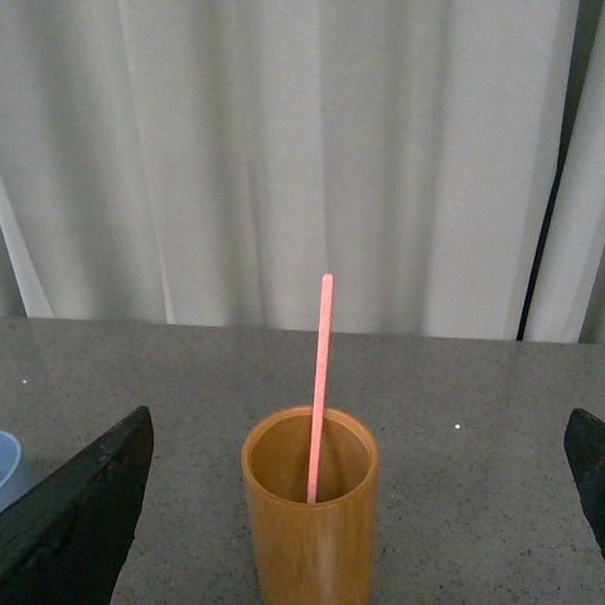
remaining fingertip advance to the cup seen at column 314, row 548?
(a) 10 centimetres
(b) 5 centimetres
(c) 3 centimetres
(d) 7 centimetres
a
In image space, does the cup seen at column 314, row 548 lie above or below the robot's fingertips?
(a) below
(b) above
a
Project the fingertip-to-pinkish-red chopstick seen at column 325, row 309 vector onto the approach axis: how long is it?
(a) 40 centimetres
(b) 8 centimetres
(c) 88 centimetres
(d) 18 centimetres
d
